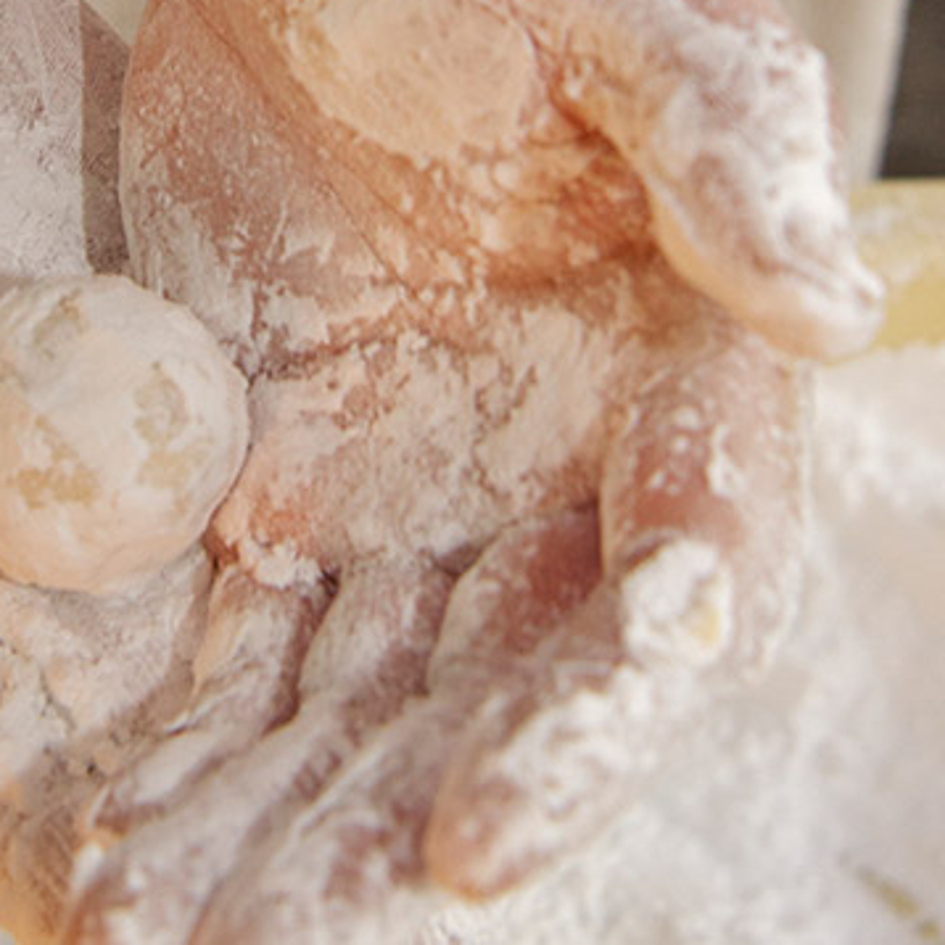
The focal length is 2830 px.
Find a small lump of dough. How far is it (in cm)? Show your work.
Pixel: (93, 431)
Edge pixels: (75, 281), (114, 589)
Span in pixels = sqrt((114 - 75)^2 + (589 - 281)^2) = 310 px
True span: about 4.1 cm
Distance = focal length * true span / span in pixels = 2830 * 4.1 / 310 = 37.4 cm
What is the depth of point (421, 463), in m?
0.37
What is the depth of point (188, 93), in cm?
39.6
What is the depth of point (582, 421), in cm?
34.9
